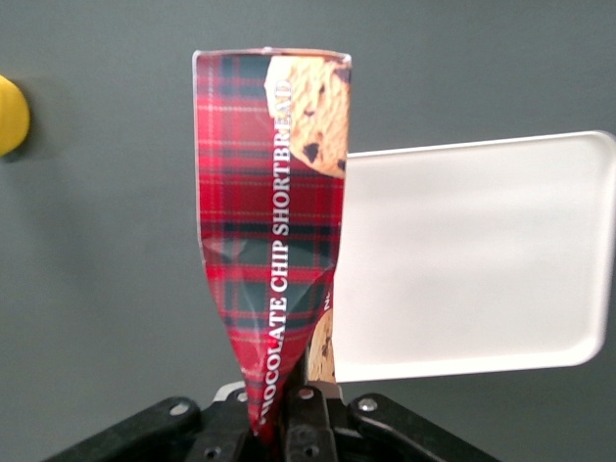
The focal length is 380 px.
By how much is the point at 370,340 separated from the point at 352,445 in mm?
364

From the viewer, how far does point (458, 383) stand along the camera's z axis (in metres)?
0.47

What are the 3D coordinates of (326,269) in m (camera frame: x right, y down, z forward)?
(0.005, 0.011, 0.105)

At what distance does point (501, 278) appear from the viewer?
43.4 centimetres

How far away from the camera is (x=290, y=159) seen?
3.92 inches

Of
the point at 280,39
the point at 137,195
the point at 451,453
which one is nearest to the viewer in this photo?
the point at 451,453

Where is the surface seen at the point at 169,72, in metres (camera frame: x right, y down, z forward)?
(-0.143, -0.164, 0.396)

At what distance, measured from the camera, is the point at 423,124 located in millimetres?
399

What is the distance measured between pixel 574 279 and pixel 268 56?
47.2 centimetres

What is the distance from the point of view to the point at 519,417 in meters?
0.48

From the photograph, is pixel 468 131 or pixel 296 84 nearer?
pixel 296 84

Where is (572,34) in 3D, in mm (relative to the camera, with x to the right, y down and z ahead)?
(261, -193, 376)

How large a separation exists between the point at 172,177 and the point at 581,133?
0.44 metres

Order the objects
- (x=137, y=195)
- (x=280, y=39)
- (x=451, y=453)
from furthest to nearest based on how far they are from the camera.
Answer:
(x=137, y=195) > (x=280, y=39) > (x=451, y=453)

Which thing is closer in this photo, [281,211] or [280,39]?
[281,211]

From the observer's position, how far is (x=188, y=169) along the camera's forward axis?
41.9 cm

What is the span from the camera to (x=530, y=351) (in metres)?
0.46

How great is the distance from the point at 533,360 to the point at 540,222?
173 millimetres

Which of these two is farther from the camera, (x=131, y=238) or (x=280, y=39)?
(x=131, y=238)

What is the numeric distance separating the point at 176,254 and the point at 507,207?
0.38 m

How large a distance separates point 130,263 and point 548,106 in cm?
49.0

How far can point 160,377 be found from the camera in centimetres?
47.4

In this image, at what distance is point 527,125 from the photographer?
39.6 cm
